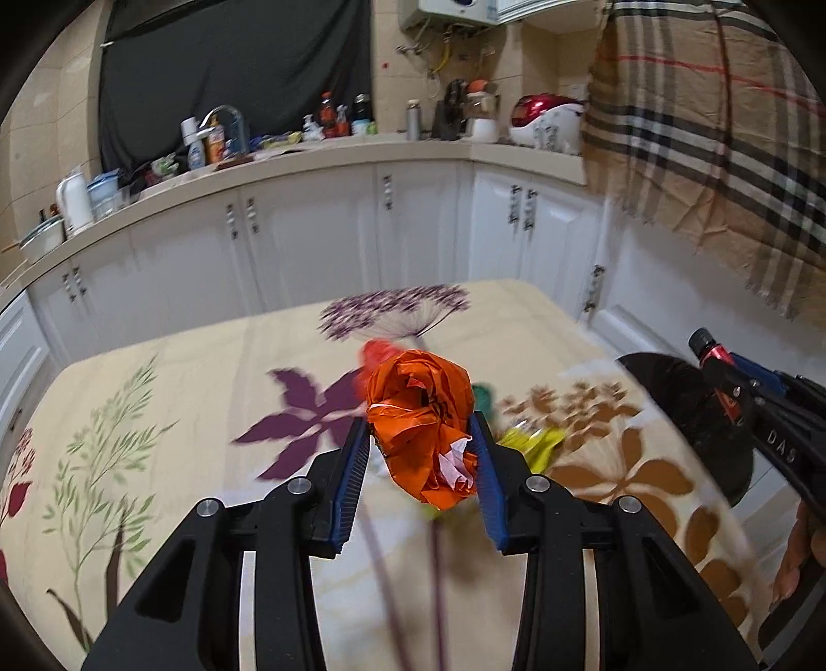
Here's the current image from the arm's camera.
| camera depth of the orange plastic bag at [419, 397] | 5 inches. |
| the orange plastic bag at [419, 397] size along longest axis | 2 inches. |
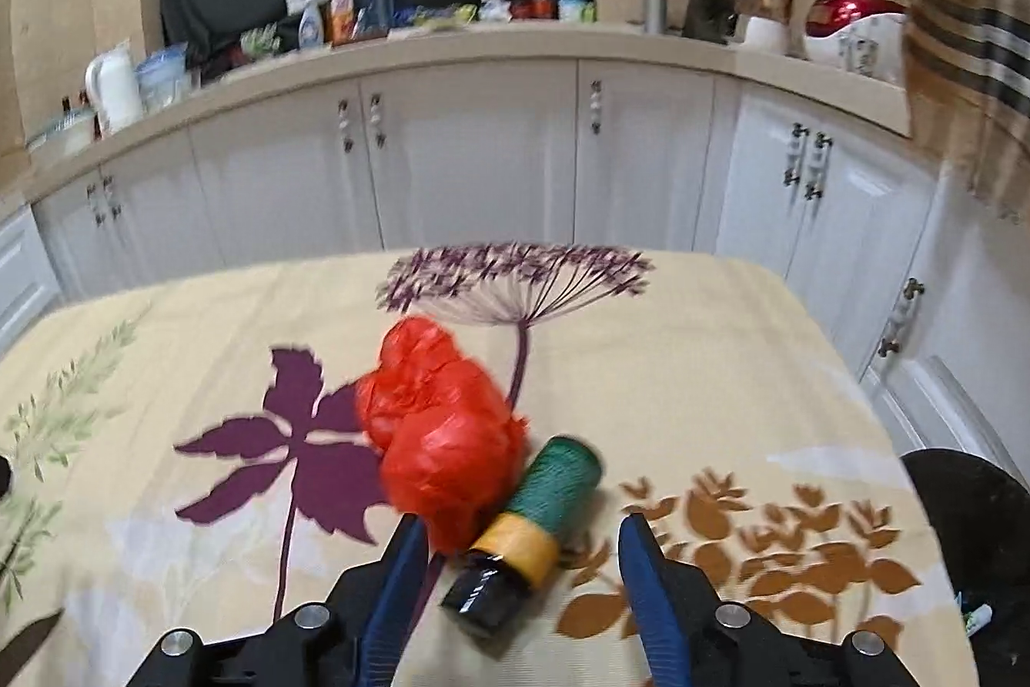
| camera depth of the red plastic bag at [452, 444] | 5 inches. |
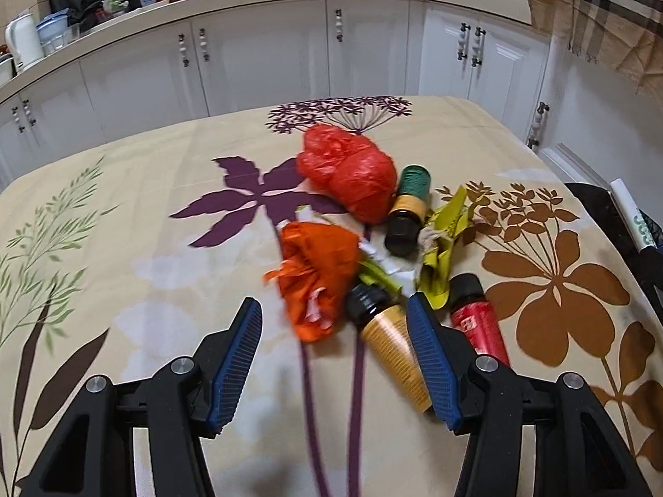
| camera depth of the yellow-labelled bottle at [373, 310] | 6 inches. |
